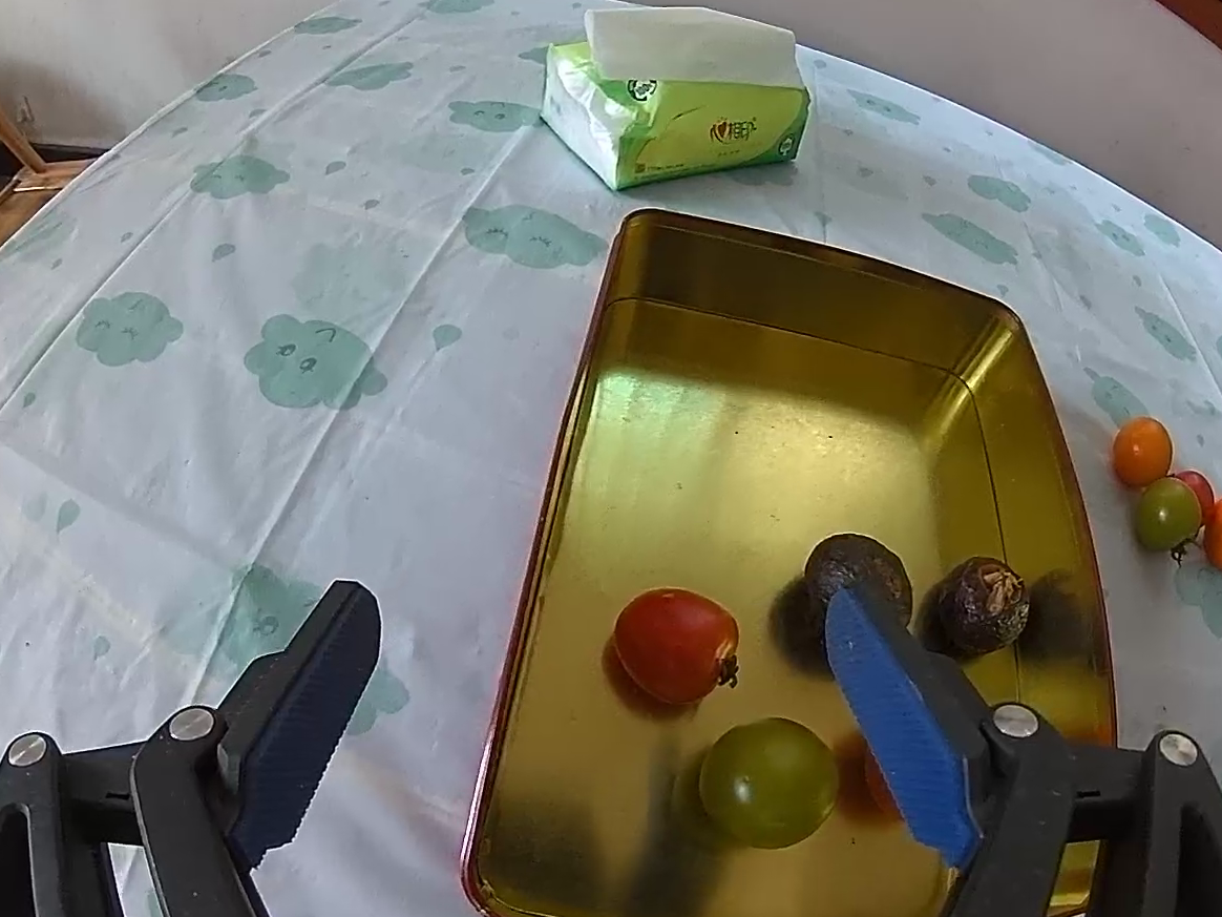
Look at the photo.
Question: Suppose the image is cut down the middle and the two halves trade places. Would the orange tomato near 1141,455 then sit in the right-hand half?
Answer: No

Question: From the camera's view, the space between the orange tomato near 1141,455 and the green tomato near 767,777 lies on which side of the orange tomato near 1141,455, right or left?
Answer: Left

